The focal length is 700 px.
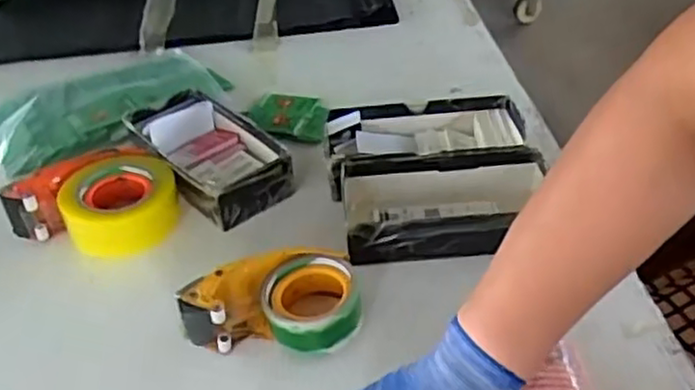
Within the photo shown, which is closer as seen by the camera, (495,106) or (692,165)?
(692,165)

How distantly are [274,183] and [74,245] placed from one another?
20.5 cm

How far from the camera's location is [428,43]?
39.33 inches

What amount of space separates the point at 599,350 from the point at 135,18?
763mm

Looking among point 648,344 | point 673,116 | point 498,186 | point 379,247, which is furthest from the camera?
point 498,186

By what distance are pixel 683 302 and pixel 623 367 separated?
72mm

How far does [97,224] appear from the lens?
2.200ft

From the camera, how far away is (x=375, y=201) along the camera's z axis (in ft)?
2.460

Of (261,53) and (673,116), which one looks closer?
(673,116)

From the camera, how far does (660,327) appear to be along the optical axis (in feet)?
1.988

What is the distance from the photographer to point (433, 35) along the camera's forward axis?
1.006 meters

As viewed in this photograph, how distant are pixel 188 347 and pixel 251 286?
7.5cm

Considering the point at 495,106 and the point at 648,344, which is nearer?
the point at 648,344

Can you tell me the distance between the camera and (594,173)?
0.409 meters

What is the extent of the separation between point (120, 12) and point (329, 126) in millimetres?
423

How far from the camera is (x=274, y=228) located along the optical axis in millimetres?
736

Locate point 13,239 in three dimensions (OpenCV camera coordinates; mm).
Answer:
(-340, 46, 712)

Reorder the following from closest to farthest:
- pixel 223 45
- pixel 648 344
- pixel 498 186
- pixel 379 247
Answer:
pixel 648 344 → pixel 379 247 → pixel 498 186 → pixel 223 45

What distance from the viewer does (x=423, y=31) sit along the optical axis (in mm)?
1010

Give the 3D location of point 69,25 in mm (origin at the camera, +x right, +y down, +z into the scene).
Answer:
(-408, -249, 1030)

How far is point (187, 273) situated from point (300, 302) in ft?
0.394

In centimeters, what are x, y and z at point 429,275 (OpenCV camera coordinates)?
(7.9, 7.8, 68.2)

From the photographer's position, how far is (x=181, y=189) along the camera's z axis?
0.743 metres
